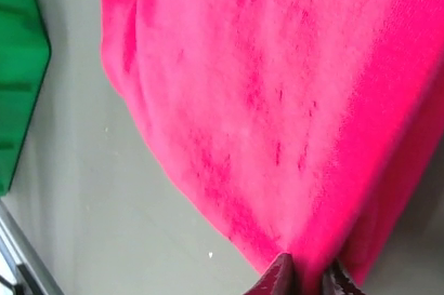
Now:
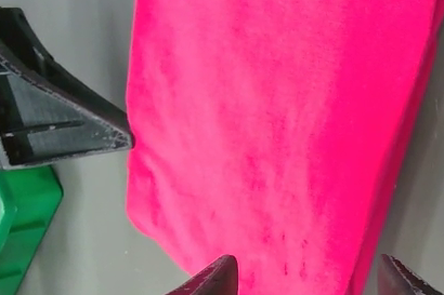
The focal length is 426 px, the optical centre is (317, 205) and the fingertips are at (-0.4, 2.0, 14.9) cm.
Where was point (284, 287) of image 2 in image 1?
[272, 186]
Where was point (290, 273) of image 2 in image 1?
[284, 163]
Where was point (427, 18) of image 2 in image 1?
out of view
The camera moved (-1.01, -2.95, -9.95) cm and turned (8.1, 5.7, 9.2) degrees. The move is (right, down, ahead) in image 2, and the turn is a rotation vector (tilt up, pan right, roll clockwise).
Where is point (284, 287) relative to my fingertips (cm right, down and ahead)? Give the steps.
Same point in image 1: (272, 186)
Lens distortion: small
Without the rotation = (272, 186) rotated by (-8.1, -5.7, -9.2) degrees = (231, 257)
Disparity in x = 231 - 284 = -53 px
Pixels from centre = 231 - 317 = -86 px
Depth = (focal length * move right - pixels from centre * move ahead) / disparity = (426 * (-1.01) - (-86) * (-9.95)) / (-53) = (-430.26 - 855.7) / (-53) = -1285.96 / (-53) = 24.3 cm
Right of the camera = (x - centre x) * depth / focal length = (284 - 317) * 24.3 / 426 = -1.9 cm
Down from the camera = (y - centre y) * depth / focal length = (287 - 205) * 24.3 / 426 = 4.7 cm
From the fingertips = (right, down, depth) - fingertips = (-1.9, 4.7, 24.3) - (-0.4, 2.0, 14.9) = (-1.5, 2.7, 9.4) cm
Between the fingers? no
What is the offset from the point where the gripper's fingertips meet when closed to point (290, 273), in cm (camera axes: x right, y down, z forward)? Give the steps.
Same point in image 1: (284, 163)
Lens distortion: small
Without the rotation = (284, 163) rotated by (-8.1, -5.7, -9.2) degrees = (240, 232)
Disparity in x = 240 - 290 = -50 px
Pixels from centre = 240 - 317 = -77 px
Depth = (focal length * move right - pixels from centre * move ahead) / disparity = (426 * (-1.01) - (-77) * (-9.95)) / (-50) = (-430.26 - 766.15) / (-50) = -1196.41 / (-50) = 23.9 cm
Right of the camera = (x - centre x) * depth / focal length = (290 - 317) * 23.9 / 426 = -1.5 cm
Down from the camera = (y - centre y) * depth / focal length = (273 - 205) * 23.9 / 426 = 3.8 cm
From the fingertips = (right, down, depth) - fingertips = (-1.5, 3.8, 23.9) - (-0.4, 2.0, 14.9) = (-1.1, 1.8, 9.0) cm
Between the fingers? no
